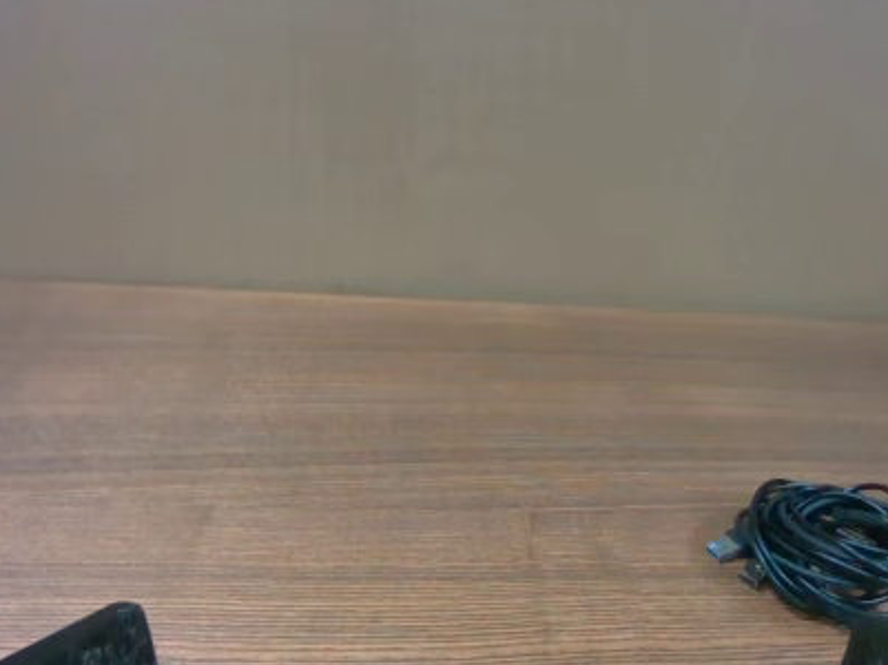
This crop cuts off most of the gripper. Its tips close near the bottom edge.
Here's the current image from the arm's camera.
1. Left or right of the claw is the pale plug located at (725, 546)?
Right.
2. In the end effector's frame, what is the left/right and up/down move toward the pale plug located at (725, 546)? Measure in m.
Right: 0.113 meters and down: 0.163 meters.
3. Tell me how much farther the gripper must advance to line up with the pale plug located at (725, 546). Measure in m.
0.228 meters.
